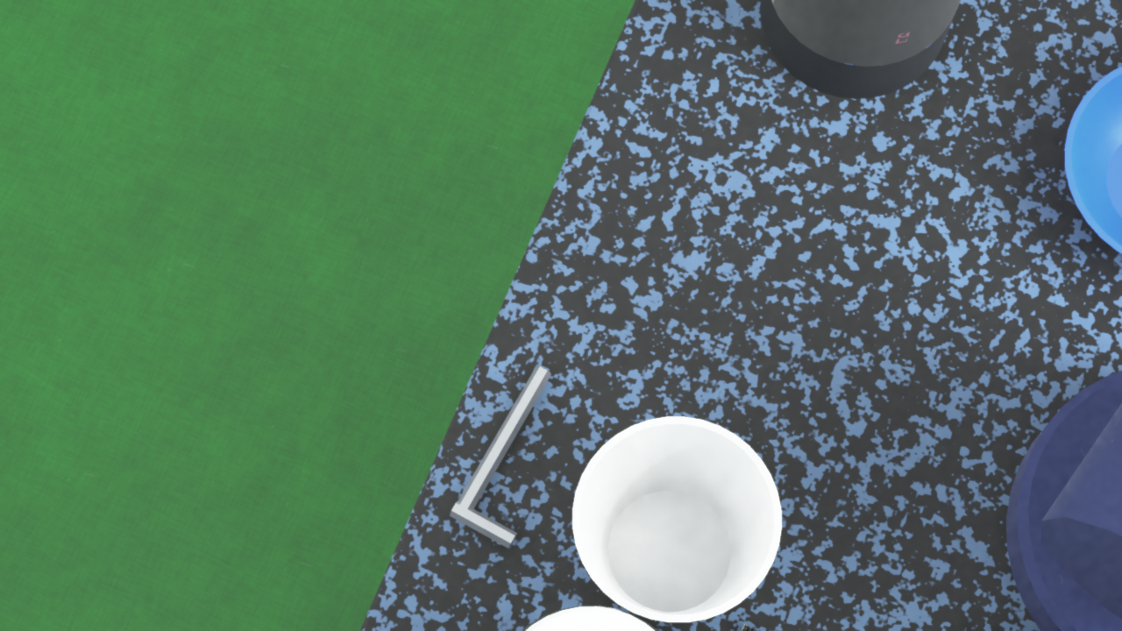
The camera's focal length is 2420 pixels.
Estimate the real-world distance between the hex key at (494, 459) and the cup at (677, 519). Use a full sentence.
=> The distance of the hex key at (494, 459) from the cup at (677, 519) is about 8.4 centimeters.
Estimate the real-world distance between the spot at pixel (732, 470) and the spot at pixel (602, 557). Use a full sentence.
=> The distance of the spot at pixel (732, 470) from the spot at pixel (602, 557) is about 6.9 centimeters.
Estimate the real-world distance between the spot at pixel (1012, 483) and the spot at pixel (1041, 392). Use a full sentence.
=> The distance of the spot at pixel (1012, 483) from the spot at pixel (1041, 392) is about 4.4 centimeters.
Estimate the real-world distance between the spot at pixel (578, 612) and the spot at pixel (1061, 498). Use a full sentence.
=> The distance of the spot at pixel (578, 612) from the spot at pixel (1061, 498) is about 19.2 centimeters.
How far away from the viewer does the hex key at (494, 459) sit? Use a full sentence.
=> Measured from the camera, the hex key at (494, 459) is 106.0 centimeters away.
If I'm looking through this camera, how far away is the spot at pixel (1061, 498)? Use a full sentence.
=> In camera coordinates, the spot at pixel (1061, 498) has a depth of 93.5 centimeters.
